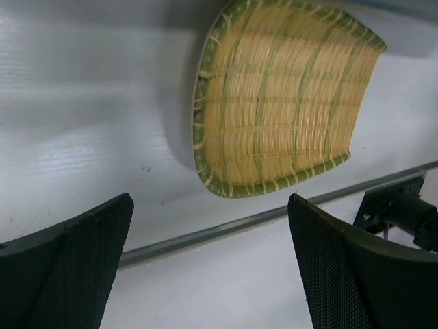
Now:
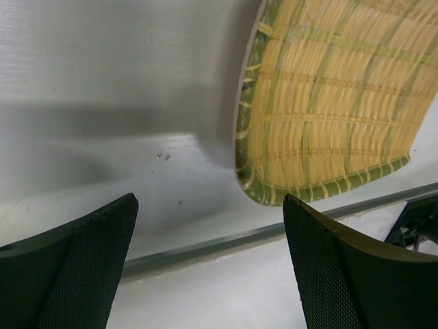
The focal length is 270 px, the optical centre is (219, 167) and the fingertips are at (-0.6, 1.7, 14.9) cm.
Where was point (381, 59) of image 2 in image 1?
[310, 80]
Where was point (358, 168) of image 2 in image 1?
[304, 165]
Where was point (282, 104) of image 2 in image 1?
[233, 120]
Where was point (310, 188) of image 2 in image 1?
[263, 183]
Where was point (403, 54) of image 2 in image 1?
[326, 75]
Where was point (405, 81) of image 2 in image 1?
[333, 94]
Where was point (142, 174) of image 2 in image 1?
[130, 183]
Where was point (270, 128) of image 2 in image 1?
[224, 139]
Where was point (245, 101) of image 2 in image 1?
[197, 123]
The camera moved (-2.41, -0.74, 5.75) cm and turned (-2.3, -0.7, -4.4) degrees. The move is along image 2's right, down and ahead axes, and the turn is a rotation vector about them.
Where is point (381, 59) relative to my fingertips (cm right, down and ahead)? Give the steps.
Same point in image 1: (310, 80)
Lens distortion: small
Corrected for the turn = (310, 80) rotated by (2.3, 0.7, 4.4) degrees = (322, 75)
Parallax in x = 322 - 381 = -59 px
Pixels from centre = 322 - 219 = 103 px
Depth = (focal length · move right - pixels from centre · move ahead) / parallax = (270 · (-2.41) - 103 · 5.75) / (-59) = (-650.7 - 592.25) / (-59) = -1242.95 / (-59) = 21.1 cm
Right of the camera ≈ 12.9 cm
Down from the camera ≈ -8.4 cm
From the fingertips = (right, down, depth) - fingertips = (12.9, -8.4, 21.1) - (-0.6, 1.7, 14.9) = (13.5, -10.1, 6.2) cm
Would closing now pinch that exact spot? no
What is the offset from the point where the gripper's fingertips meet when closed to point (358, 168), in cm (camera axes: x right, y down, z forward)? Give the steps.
Same point in image 1: (304, 165)
Lens distortion: small
Corrected for the turn = (304, 165) rotated by (2.3, 0.7, 4.4) degrees = (308, 161)
Parallax in x = 308 - 358 = -50 px
Pixels from centre = 308 - 219 = 89 px
Depth = (focal length · move right - pixels from centre · move ahead) / parallax = (270 · (-2.41) - 89 · 5.75) / (-50) = (-650.7 - 511.75) / (-50) = -1162.45 / (-50) = 23.2 cm
Right of the camera ≈ 12.1 cm
Down from the camera ≈ 0.1 cm
From the fingertips = (right, down, depth) - fingertips = (12.1, 0.1, 23.2) - (-0.6, 1.7, 14.9) = (12.7, -1.6, 8.3) cm
Would closing now pinch that exact spot? no
